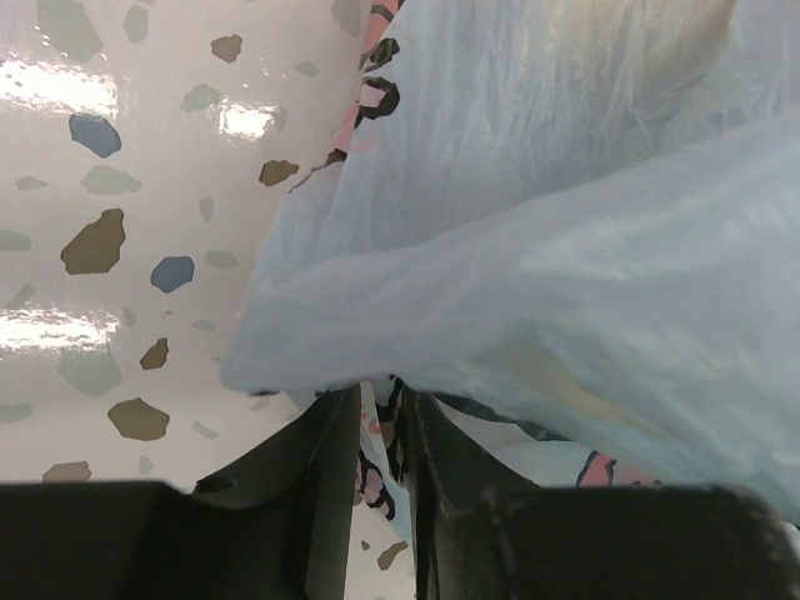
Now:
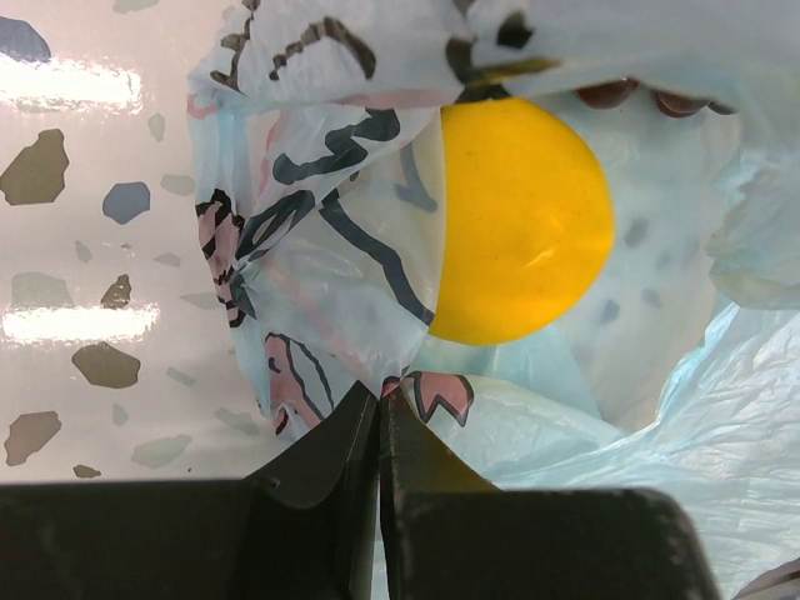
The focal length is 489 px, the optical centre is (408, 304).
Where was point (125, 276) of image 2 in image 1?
[164, 340]
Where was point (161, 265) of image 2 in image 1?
[198, 330]
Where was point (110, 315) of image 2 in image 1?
[147, 374]
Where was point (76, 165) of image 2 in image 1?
[132, 240]
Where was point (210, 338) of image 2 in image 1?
[235, 396]
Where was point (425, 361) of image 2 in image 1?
hidden
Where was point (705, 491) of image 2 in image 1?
hidden
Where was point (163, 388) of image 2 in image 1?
[188, 441]
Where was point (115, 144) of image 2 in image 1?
[168, 222]
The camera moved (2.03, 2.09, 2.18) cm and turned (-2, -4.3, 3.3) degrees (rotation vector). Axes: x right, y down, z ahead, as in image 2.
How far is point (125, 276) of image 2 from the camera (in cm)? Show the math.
In image 1: (164, 340)
Lens distortion: small
Corrected for the turn = (164, 340) rotated by (2, 4.3, -3.3) degrees = (211, 334)
Disparity in x = 211 - 125 = 86 px
Pixels from centre = 211 - 408 = -197 px
Depth = (focal length * move right - pixels from centre * move ahead) / disparity = (489 * 2.03 - (-197) * 2.18) / 86 = (992.67 - (-429.46)) / 86 = 1422.13 / 86 = 16.5 cm
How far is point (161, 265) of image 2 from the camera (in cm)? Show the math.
In image 1: (198, 330)
Lens distortion: small
Corrected for the turn = (198, 330) rotated by (2, 4.3, -3.3) degrees = (242, 323)
Disparity in x = 242 - 161 = 81 px
Pixels from centre = 242 - 408 = -166 px
Depth = (focal length * move right - pixels from centre * move ahead) / disparity = (489 * 2.03 - (-166) * 2.18) / 81 = (992.67 - (-361.88)) / 81 = 1354.55 / 81 = 16.7 cm
